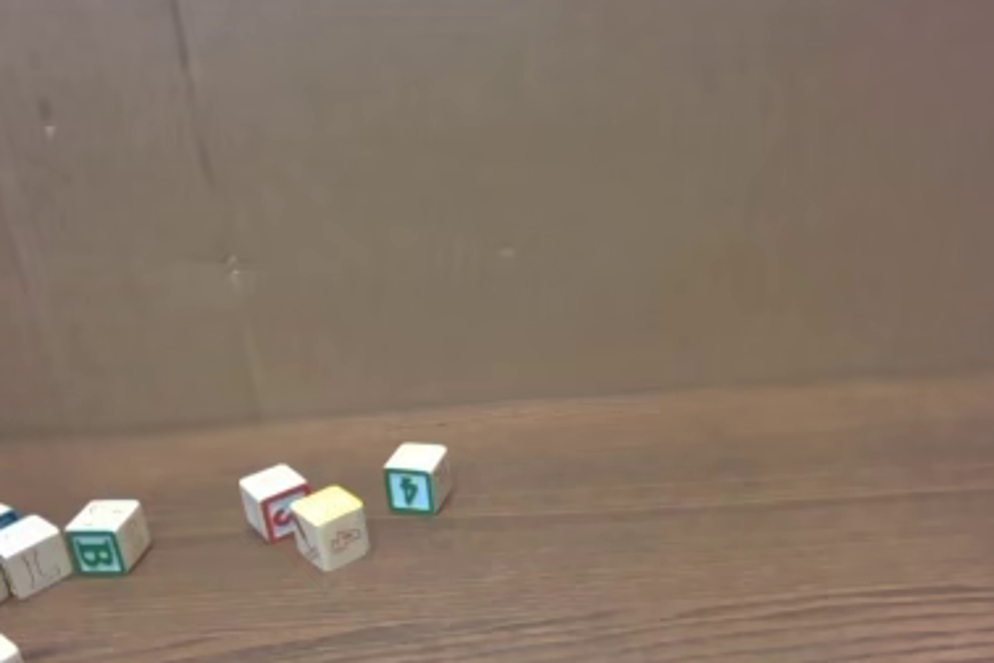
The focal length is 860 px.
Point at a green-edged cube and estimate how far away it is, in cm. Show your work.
Pixel: (419, 466)
Opposite edges: (418, 445), (418, 514)
Size in the image = 514 - 445 = 69 px
Actual size: about 4.0 cm
Distance = focal length * actual size / size in the image = 860 * 4.0 / 69 = 49.9 cm
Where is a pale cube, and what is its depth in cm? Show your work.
Pixel: (27, 545)
Opposite edges: (15, 524), (46, 585)
Size in the image = sqrt((46 - 15)^2 + (585 - 524)^2) = 68 px
Actual size: about 3.7 cm
Distance = focal length * actual size / size in the image = 860 * 3.7 / 68 = 46.8 cm
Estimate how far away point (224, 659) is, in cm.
39.8
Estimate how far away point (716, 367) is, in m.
0.630
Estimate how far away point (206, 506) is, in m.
0.532
